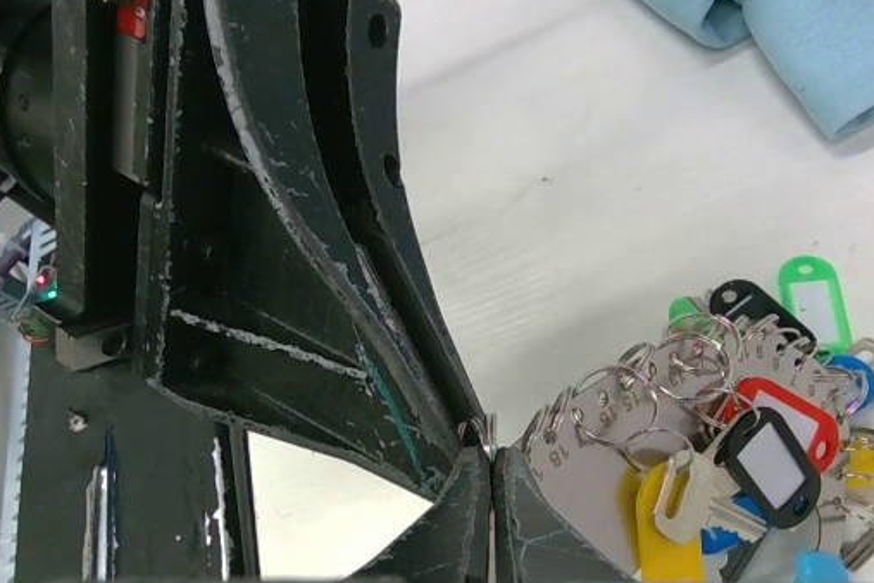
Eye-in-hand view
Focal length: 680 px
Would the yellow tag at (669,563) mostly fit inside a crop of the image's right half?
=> yes
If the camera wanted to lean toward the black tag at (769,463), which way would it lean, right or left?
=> right
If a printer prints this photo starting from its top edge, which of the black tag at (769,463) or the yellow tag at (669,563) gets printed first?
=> the black tag
